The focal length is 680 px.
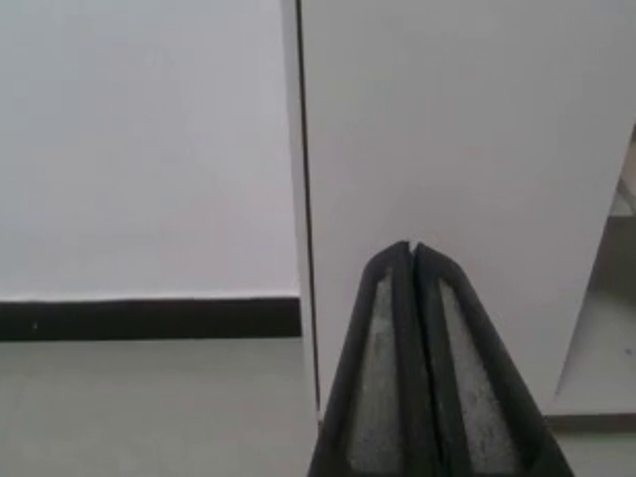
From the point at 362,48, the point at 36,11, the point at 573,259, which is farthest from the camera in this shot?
the point at 36,11

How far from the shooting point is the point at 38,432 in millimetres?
782

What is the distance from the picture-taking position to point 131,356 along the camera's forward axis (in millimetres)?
867

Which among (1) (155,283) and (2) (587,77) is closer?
(2) (587,77)

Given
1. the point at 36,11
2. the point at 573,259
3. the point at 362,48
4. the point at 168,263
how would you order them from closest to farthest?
the point at 362,48, the point at 573,259, the point at 36,11, the point at 168,263

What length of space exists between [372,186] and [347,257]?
61mm

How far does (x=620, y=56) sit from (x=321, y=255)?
234 mm

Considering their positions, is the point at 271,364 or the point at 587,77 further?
the point at 271,364

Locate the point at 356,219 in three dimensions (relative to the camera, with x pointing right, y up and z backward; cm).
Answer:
(2.6, 1.2, -47.5)

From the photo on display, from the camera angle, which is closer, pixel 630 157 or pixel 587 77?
pixel 587 77

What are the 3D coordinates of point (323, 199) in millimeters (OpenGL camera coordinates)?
(3, 26, -463)

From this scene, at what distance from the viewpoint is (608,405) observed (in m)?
0.627

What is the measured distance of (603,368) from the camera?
66.5 centimetres

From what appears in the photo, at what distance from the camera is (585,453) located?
0.712m

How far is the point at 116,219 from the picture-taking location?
0.788 metres

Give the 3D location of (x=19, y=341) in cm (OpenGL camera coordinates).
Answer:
(-38.3, -13.4, -88.2)

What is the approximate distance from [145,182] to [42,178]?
11.0 cm

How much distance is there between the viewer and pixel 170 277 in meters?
0.838

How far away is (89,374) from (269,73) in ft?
1.430

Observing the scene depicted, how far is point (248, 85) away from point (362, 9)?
32.0 cm

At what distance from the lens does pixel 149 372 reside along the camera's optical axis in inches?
33.24

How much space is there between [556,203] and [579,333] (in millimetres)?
283

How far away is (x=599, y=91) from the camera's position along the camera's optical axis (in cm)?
42.7
